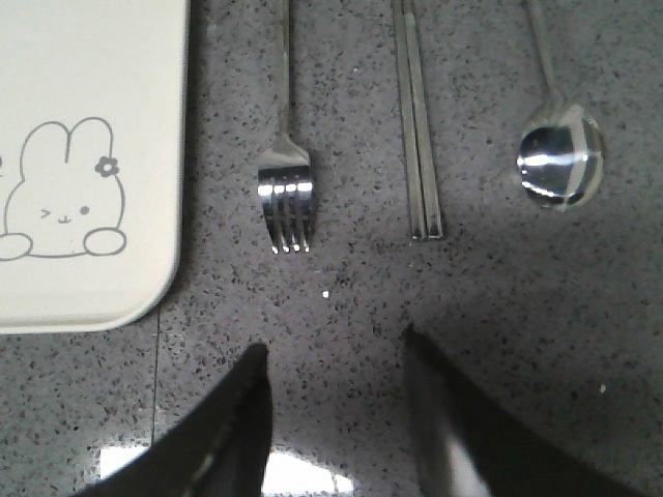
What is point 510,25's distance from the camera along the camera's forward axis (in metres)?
0.250

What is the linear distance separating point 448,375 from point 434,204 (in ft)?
0.470

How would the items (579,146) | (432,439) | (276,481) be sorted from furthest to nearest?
(579,146), (276,481), (432,439)

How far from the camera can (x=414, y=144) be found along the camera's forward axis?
23.6 cm

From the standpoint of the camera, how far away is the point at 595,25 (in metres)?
0.245

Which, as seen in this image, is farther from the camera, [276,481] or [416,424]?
[276,481]

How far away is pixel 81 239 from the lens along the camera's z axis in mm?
241

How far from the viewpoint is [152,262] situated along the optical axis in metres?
0.232

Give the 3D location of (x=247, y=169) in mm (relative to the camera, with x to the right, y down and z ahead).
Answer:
(-39, -32, 244)

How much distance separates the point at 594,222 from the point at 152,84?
0.218 m

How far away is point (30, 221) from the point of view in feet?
0.809

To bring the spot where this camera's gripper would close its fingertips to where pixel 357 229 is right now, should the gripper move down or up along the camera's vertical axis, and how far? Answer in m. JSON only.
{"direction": "up", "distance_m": 0.035}

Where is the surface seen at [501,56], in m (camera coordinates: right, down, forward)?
(0.083, -0.086, 0.246)

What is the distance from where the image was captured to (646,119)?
0.760ft

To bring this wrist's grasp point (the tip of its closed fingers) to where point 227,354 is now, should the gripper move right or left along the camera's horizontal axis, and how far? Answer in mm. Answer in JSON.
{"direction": "left", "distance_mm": 47}

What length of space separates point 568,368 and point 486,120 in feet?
0.374

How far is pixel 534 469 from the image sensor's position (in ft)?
0.213

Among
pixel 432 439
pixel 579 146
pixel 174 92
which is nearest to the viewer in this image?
pixel 432 439

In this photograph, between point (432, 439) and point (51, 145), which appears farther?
point (51, 145)

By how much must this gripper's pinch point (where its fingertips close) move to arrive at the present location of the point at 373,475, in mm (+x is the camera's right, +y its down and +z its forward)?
(15, 64, 90)

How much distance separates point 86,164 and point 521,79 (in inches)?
8.38

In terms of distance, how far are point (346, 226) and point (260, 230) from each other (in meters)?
0.040

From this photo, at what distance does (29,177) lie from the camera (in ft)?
0.828

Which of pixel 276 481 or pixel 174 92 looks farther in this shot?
pixel 174 92

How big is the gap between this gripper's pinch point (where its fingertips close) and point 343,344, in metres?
0.104

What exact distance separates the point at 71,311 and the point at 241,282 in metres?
0.075

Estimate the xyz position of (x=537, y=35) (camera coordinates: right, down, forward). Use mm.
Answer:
(100, -96, 246)
